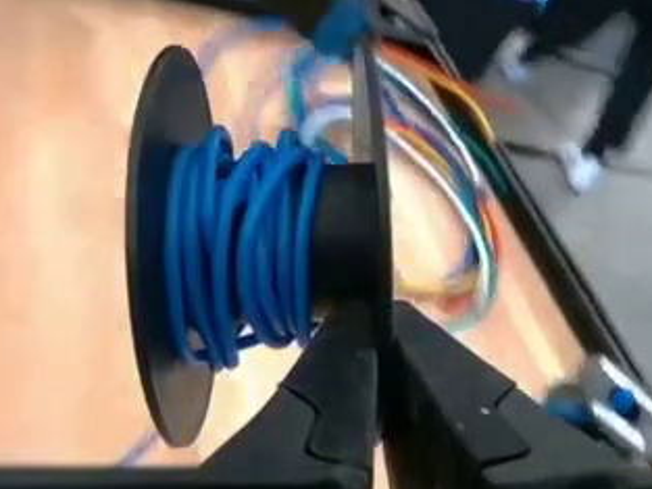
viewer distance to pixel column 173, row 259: 10.6 centimeters
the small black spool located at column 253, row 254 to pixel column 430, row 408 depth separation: 3.2 centimeters
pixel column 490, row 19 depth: 228.4 centimeters
